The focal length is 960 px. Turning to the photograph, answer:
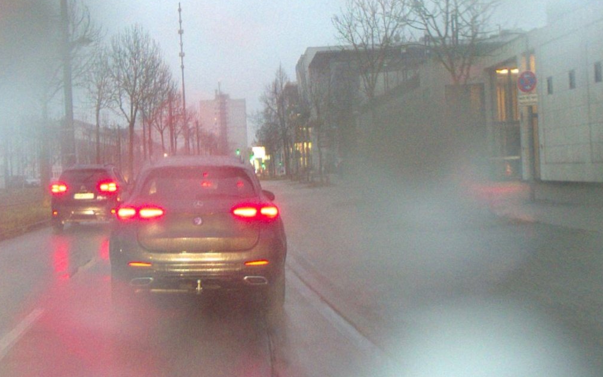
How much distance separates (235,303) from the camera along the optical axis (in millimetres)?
9321

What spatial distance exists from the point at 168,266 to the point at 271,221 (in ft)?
3.52

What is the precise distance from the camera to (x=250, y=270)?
9288 millimetres

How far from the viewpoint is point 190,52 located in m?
9.16

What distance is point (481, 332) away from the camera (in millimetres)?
8534

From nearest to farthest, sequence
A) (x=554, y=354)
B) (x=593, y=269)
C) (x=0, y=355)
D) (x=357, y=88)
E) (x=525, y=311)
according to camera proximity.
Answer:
(x=554, y=354) < (x=0, y=355) < (x=525, y=311) < (x=593, y=269) < (x=357, y=88)

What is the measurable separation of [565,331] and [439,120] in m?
37.4

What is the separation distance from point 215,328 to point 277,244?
0.97 m

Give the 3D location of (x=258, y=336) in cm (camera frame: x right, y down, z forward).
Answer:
(-41, 134, 920)

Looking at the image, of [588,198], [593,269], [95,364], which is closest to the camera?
[95,364]

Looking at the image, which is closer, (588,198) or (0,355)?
(0,355)

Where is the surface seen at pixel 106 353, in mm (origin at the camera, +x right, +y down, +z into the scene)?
(-1836, 1482, 8992)

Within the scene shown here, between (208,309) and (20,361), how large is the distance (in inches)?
80.6

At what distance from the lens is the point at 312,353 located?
9248mm

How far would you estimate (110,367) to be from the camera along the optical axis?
9.05 meters

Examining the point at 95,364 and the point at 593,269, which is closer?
the point at 95,364

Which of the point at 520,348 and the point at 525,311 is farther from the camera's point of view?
the point at 525,311

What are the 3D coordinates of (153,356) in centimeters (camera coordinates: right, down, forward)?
(-140, 152, 909)

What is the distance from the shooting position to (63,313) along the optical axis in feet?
29.7

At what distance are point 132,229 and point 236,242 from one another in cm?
101

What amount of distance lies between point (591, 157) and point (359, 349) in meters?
25.0

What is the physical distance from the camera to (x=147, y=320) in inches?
360

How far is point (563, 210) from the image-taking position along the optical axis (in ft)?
89.3
